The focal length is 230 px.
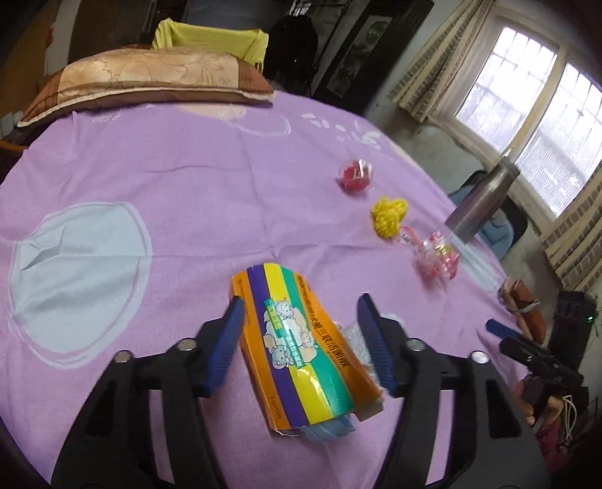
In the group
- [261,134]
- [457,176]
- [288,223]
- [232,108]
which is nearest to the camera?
[288,223]

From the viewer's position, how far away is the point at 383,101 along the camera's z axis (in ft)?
4.98

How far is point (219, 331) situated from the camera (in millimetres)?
83

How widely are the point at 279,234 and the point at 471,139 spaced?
1416 mm

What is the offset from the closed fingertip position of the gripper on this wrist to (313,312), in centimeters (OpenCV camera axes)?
(0.7, 0.9, 0.8)

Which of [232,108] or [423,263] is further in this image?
[232,108]

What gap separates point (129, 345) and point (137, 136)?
0.28 m

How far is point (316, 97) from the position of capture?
6.179 ft

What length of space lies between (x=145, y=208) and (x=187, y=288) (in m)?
0.09

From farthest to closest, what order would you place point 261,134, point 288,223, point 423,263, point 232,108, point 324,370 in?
1. point 232,108
2. point 261,134
3. point 423,263
4. point 288,223
5. point 324,370

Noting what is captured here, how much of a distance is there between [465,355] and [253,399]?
247 millimetres

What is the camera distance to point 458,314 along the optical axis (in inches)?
9.81

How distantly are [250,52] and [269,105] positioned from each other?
0.71 meters

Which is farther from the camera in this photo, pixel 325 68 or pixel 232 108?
pixel 325 68

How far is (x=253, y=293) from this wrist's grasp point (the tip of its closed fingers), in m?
0.03

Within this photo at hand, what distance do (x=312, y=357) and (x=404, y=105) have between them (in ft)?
4.86

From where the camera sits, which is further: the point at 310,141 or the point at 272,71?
the point at 272,71

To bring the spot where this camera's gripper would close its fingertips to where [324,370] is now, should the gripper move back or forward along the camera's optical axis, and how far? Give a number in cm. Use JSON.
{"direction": "back", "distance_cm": 2.4}

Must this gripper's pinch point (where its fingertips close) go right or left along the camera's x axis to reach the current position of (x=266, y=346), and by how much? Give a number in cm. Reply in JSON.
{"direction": "left", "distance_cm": 2.0}

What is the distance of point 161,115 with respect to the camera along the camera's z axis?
305 mm

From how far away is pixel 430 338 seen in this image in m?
0.20

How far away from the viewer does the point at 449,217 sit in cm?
42.4

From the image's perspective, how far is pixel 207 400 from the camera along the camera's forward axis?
107 mm

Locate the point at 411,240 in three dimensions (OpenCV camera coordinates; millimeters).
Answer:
(164, -1, 319)

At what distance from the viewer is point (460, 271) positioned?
1.065ft

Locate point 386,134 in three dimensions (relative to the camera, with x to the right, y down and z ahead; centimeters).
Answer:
(63.9, -79.8, 153.1)

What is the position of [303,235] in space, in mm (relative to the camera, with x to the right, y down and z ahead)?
(2, -6, 235)
